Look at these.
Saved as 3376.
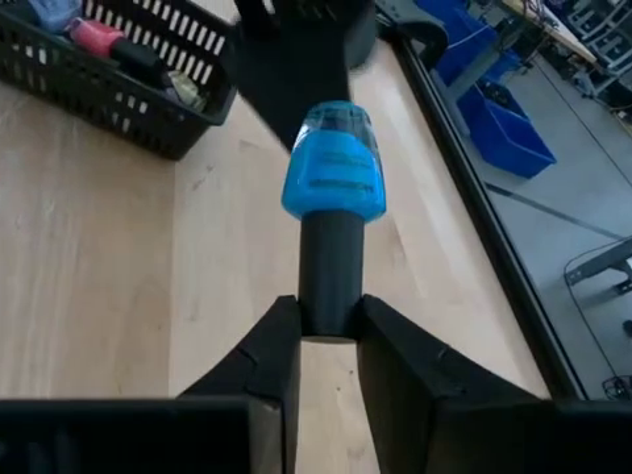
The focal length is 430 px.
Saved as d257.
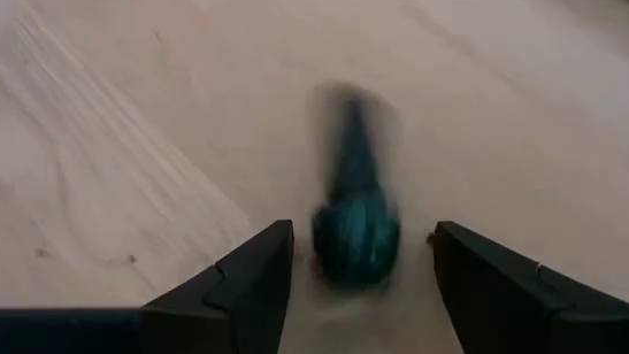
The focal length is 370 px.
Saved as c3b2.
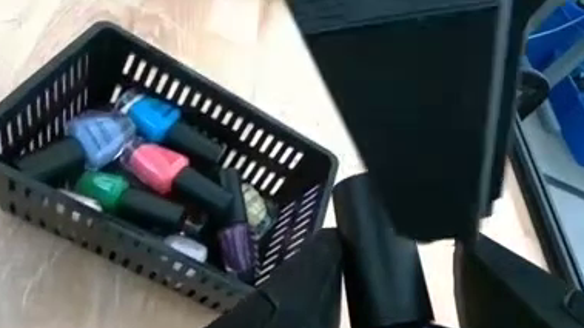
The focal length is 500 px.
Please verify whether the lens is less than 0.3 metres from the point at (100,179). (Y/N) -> Y
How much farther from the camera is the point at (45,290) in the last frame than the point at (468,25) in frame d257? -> 0.10 metres
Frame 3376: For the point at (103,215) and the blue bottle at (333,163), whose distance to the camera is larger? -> The point at (103,215)
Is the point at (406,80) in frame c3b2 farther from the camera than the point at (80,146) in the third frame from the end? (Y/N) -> N
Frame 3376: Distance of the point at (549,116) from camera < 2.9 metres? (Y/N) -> N
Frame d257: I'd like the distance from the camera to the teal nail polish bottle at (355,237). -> 0.11 metres
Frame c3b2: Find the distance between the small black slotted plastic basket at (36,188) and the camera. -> 0.21 metres
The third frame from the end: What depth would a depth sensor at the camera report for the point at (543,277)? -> 2.43 metres
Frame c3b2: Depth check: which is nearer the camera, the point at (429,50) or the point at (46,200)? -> The point at (429,50)
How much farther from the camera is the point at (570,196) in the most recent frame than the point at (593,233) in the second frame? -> 2.34 metres
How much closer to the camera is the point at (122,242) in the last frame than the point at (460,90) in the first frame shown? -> 2.84 metres
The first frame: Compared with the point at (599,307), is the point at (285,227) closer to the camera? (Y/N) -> Y
